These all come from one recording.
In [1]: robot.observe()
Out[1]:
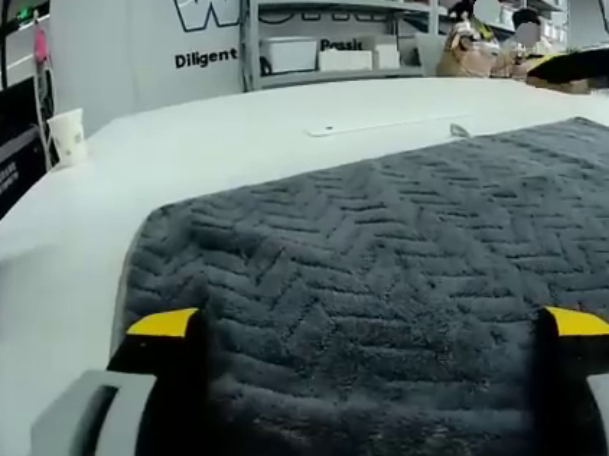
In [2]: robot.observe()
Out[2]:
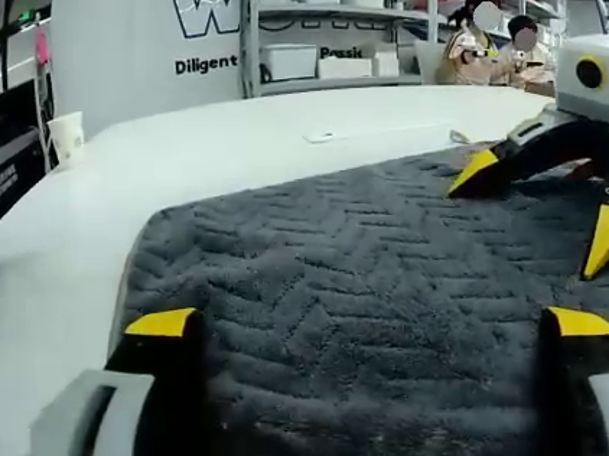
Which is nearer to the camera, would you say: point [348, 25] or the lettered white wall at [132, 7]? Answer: The lettered white wall at [132, 7]
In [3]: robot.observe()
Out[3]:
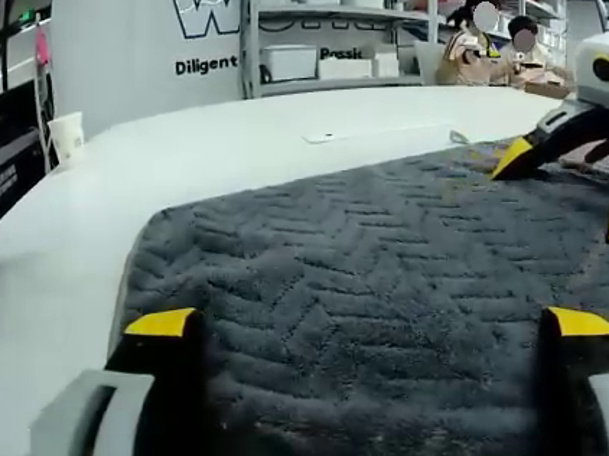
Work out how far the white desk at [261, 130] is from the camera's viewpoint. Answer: 0.46 m
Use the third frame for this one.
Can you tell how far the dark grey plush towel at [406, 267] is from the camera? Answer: 0.15 m
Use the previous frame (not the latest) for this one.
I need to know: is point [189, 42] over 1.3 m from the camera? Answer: Yep
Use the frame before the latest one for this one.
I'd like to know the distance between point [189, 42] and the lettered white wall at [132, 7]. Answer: 0.63 m
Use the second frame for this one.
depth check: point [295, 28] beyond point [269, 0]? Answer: Yep
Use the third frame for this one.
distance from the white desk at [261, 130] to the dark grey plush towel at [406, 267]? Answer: 0.38 m
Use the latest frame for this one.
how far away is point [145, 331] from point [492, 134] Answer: 0.45 m
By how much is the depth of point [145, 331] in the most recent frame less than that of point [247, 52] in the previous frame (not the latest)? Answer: 2.04 m
